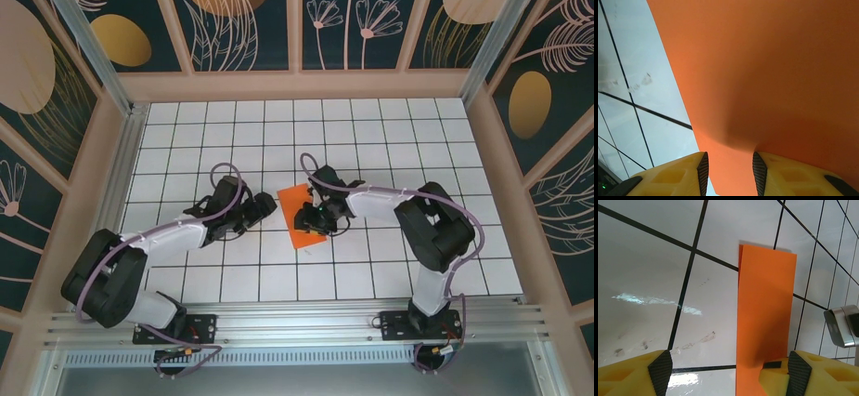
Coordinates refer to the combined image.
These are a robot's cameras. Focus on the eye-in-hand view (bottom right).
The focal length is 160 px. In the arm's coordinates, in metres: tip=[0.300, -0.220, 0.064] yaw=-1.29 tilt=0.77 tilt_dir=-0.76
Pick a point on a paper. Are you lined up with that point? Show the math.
Paper: pixel (765, 305)
Where the gripper would land if lowered vertically: (687, 334)
Offset right in the picture ≈ 0.101 m
Offset up in the picture ≈ 0.015 m
Picture right, in the arm's axes = (cos(yaw), sin(yaw)) = (cos(-1.29), sin(-1.29)) = (0.277, -0.961)
Picture up, in the arm's axes = (-sin(yaw), cos(yaw)) = (0.961, 0.277)
Move = offset right × picture right + offset up × picture up = 0.101 × (0.277, -0.961) + 0.015 × (0.961, 0.277) = (0.042, -0.093) m
Goal = tip + move = (0.300, -0.220) + (0.042, -0.093) = (0.342, -0.313) m
Distance to move = √(0.042² + (-0.093)²) = 0.102 m
Lined up (within 0.02 m)? 0.102 ≥ 0.02, so no
